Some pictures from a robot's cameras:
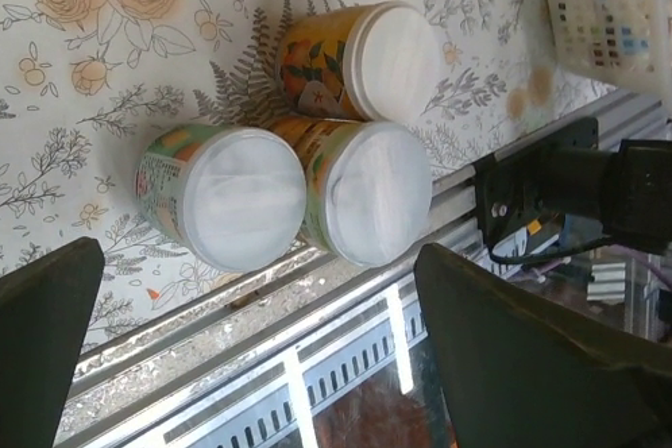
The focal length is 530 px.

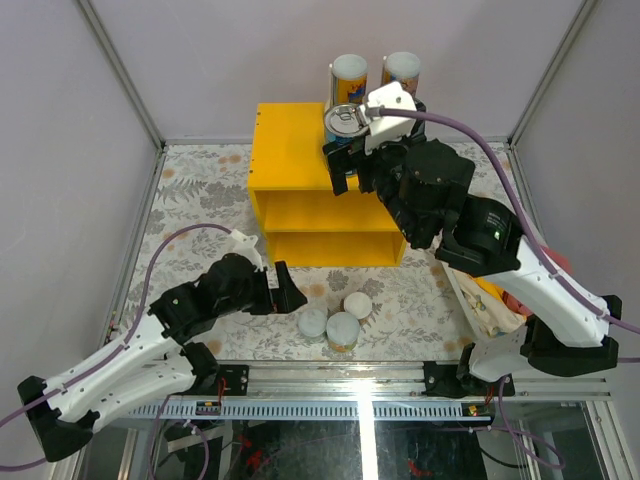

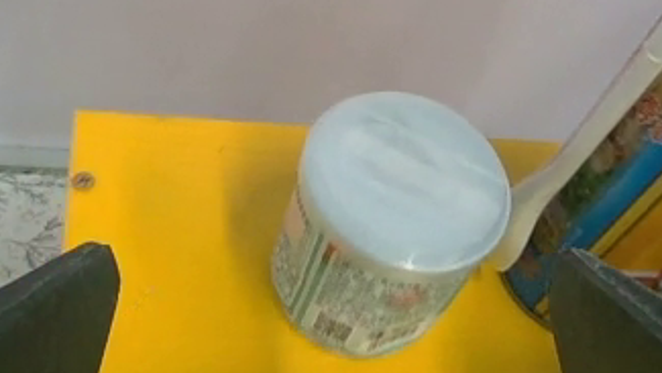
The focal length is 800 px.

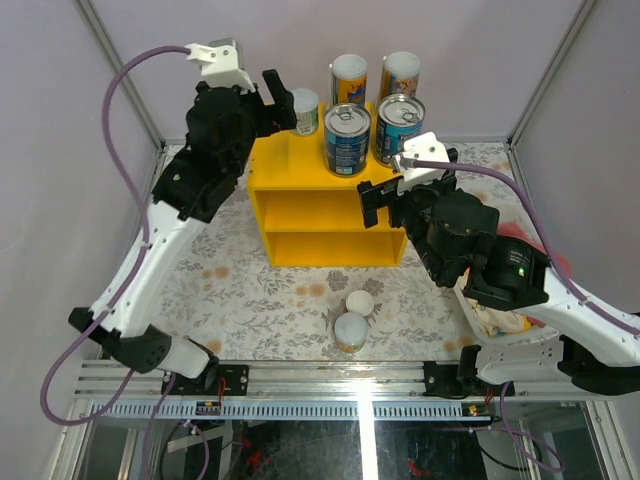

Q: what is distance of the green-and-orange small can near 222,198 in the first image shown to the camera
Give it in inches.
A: 9.2 inches
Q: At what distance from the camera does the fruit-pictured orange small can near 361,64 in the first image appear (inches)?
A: 10.4 inches
